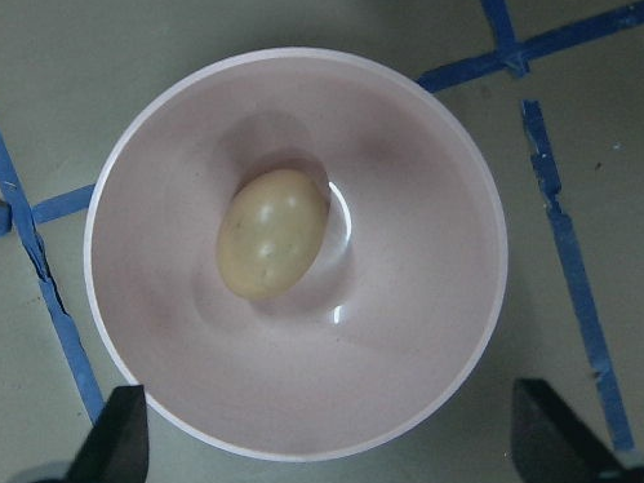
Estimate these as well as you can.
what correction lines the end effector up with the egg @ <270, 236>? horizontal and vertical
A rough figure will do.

left by 2 cm / up by 3 cm

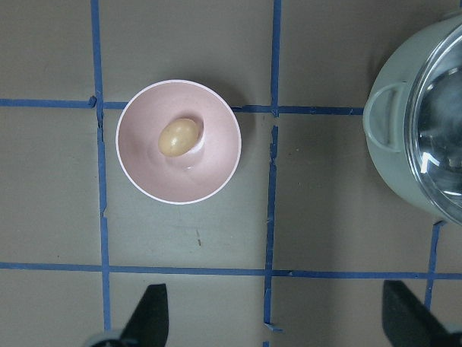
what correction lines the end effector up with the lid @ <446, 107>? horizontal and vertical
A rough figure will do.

right by 23 cm / up by 10 cm

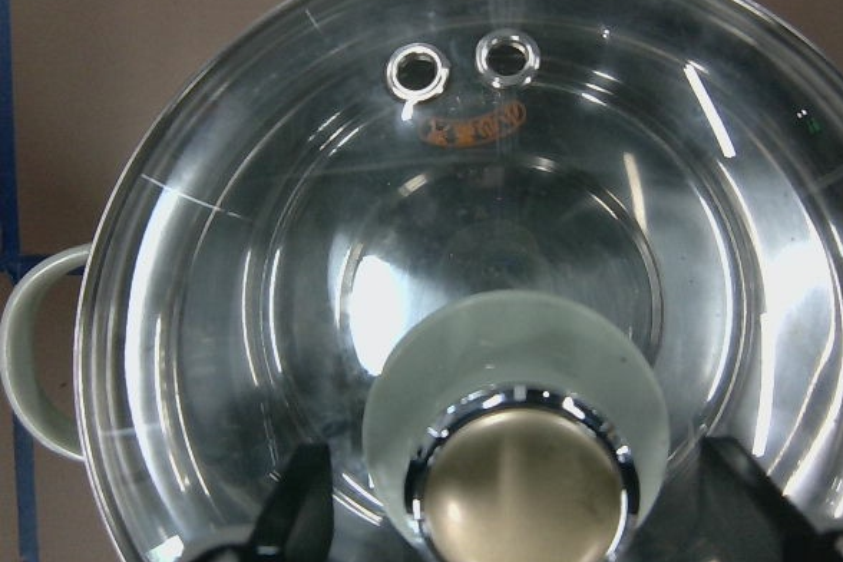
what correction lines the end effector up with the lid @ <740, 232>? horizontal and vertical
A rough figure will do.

right by 8 cm / up by 5 cm

